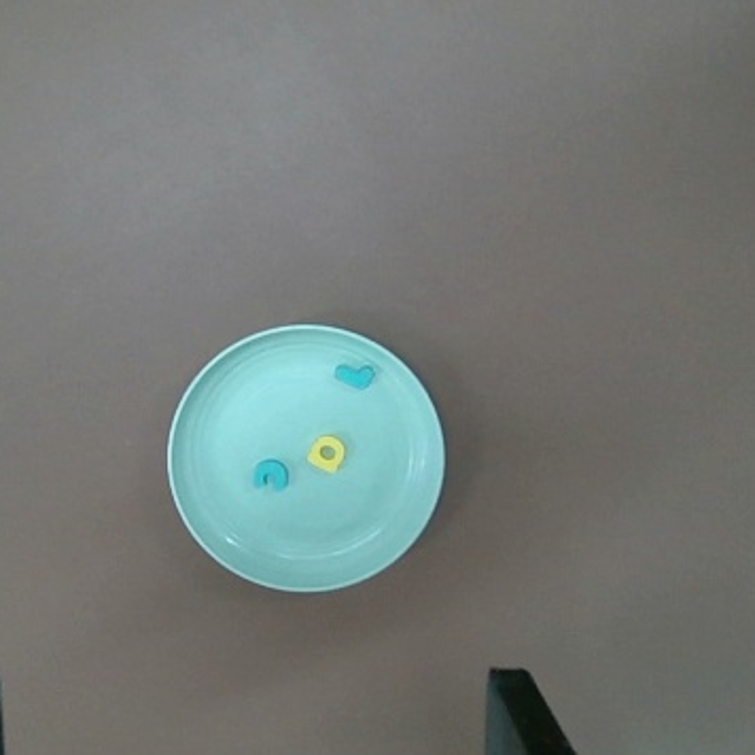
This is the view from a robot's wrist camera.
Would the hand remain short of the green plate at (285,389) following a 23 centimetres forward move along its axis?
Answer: Yes.
